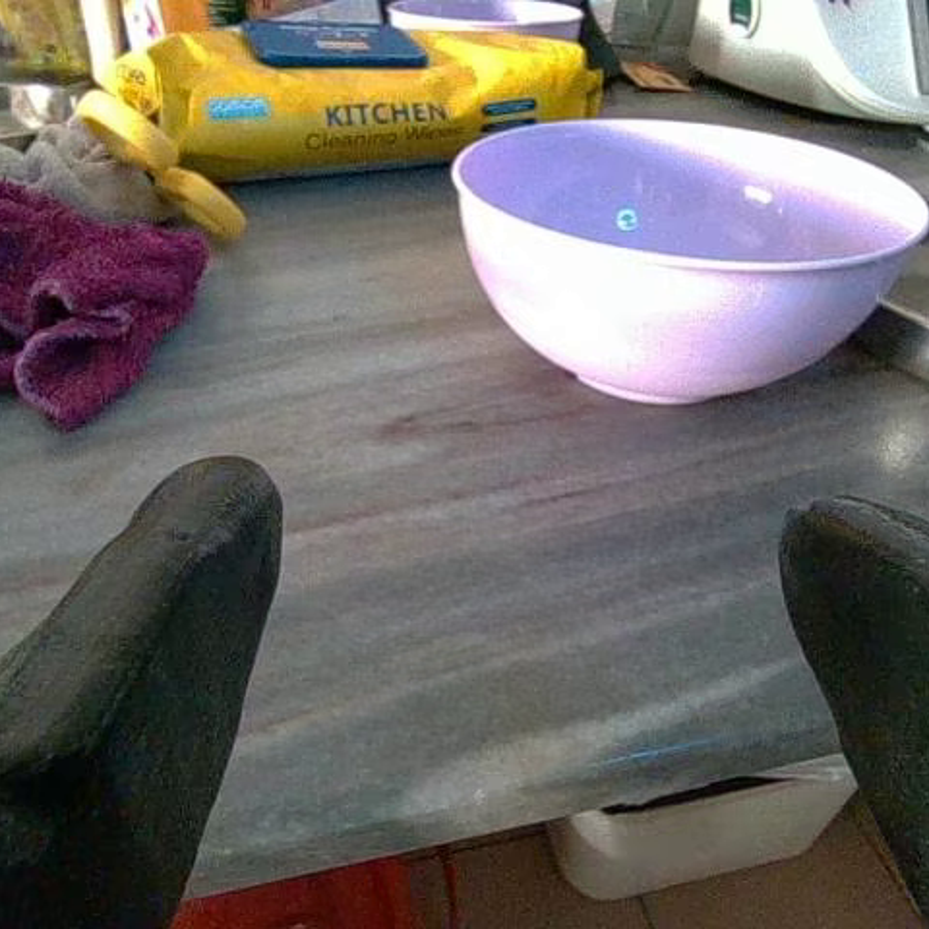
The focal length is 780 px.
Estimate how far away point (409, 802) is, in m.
0.150
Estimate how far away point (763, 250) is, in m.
0.287
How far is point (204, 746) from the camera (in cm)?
7.6
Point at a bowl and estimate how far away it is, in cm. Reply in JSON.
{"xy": [680, 262], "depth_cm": 19.2}
